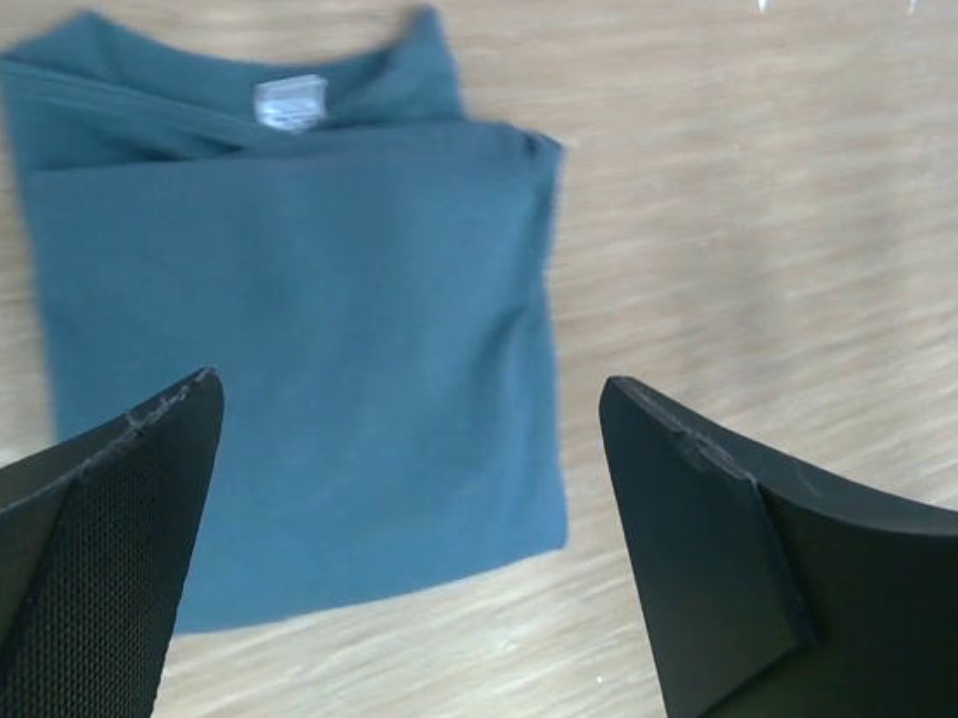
**Turning the image 90 degrees counterclockwise, in which half would the small white neck label at [289, 104] land, bottom or top?**
Bottom

**Would nudging the camera leftward bring the small white neck label at [289, 104] closer to the middle of the view?**
Yes

